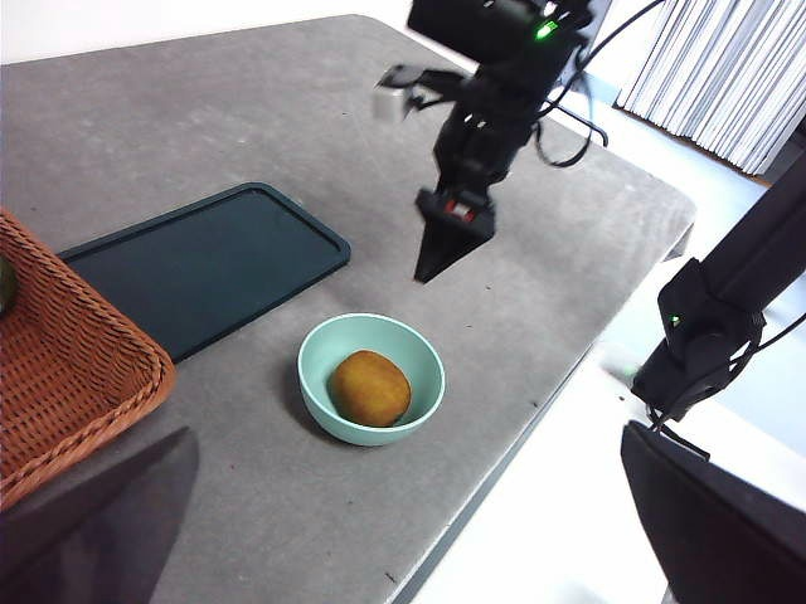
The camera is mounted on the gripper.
Please estimate how far the orange fruit located at x=368, y=386 lies ahead of the gripper tips along its pointing axis. I need it in mm. Answer: 303
Should the hand be moved left or right to match up with the orange fruit located at x=368, y=386? Answer: left
Check the distance from my fingertips to the teal bowl located at x=321, y=391. I need it in mm. Answer: 374
how far sideways is the brown wicker basket located at x=69, y=365 from the tool tip
I need it in mm. Answer: 265 to the left
how far ahead of the gripper tips is the brown wicker basket located at x=69, y=365 along its axis
I need it in mm. Answer: 294
